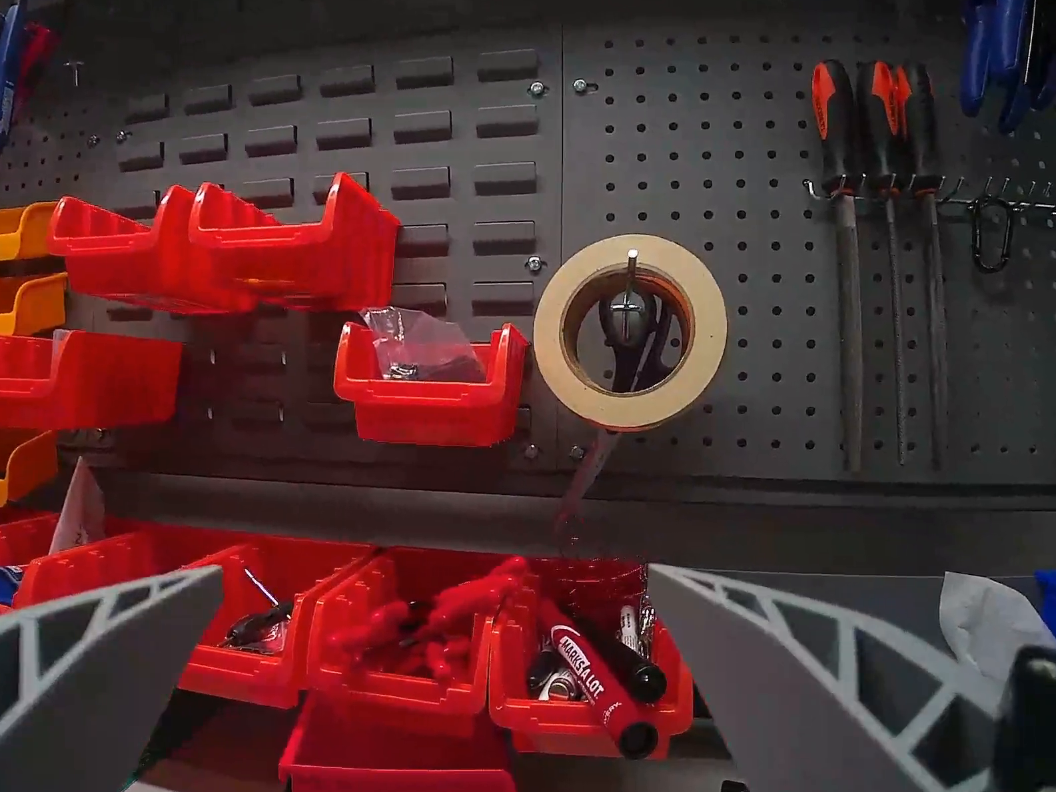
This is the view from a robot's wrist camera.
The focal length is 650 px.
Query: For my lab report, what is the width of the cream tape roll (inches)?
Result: Somewhere near 4.5 inches.
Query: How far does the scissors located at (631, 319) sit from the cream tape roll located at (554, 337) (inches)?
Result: Roughly 3.2 inches in a straight line.
